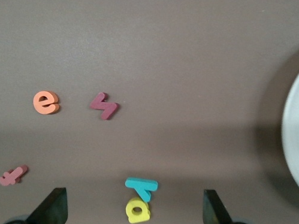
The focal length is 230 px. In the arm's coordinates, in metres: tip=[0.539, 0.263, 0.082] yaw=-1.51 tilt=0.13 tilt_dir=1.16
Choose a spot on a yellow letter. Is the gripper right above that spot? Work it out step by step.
Yellow letter: pixel (137, 210)
Where the gripper would land: (151, 160)
Error right in the image: about -0.017 m
Error up in the image: about -0.058 m
Image right, in the arm's axes = (cos(yaw), sin(yaw)) = (cos(-1.51), sin(-1.51)) = (0.061, -0.998)
Image up, in the arm's axes = (-sin(yaw), cos(yaw)) = (0.998, 0.061)
Move = error right * image right + error up * image up = -0.017 * (0.061, -0.998) + (-0.058) * (0.998, 0.061) = (-0.059, 0.013) m
New position = tip + move = (0.539, 0.263) + (-0.059, 0.013) = (0.480, 0.276) m
Length of the move = sqrt((-0.059)^2 + 0.013^2) = 0.060 m
Lined up (within 0.02 m)? 0.060 >= 0.02, so no
